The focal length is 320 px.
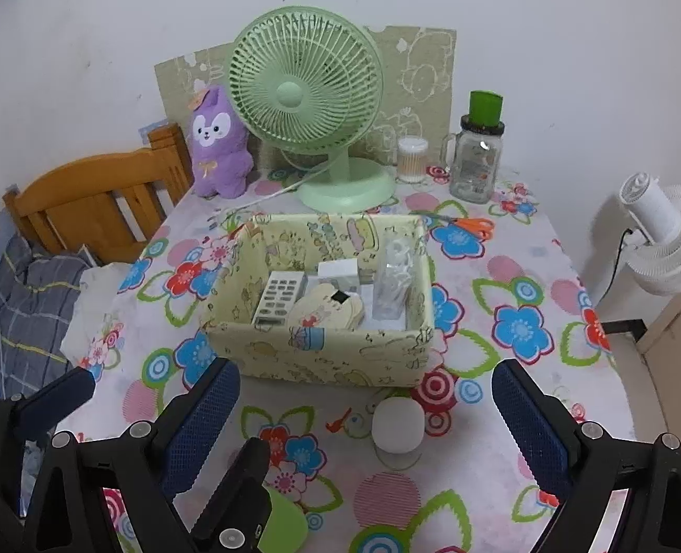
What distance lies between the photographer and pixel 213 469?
256 mm

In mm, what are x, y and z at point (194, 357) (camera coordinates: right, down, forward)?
(-176, 97, 349)

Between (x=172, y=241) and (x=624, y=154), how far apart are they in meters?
0.999

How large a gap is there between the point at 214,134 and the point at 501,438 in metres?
0.629

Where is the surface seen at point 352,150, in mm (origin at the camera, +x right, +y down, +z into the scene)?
(22, -257, 620)

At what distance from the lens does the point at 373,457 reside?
25.9cm

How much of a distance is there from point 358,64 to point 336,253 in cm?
22.8

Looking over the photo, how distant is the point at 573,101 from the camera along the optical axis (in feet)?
1.495

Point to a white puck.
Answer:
(398, 425)

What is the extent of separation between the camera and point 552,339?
1.034ft

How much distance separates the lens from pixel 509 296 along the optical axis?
1.202ft

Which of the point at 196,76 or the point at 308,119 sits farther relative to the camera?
the point at 196,76

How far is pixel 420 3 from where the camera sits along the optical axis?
38.9cm

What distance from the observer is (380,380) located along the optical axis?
28.8cm

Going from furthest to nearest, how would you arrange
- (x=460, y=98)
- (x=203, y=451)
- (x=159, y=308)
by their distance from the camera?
1. (x=460, y=98)
2. (x=159, y=308)
3. (x=203, y=451)

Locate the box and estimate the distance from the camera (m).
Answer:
(316, 348), 0.249 m

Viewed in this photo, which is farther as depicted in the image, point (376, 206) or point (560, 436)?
point (376, 206)

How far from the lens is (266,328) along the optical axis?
0.249 metres

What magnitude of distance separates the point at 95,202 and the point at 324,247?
2.614ft
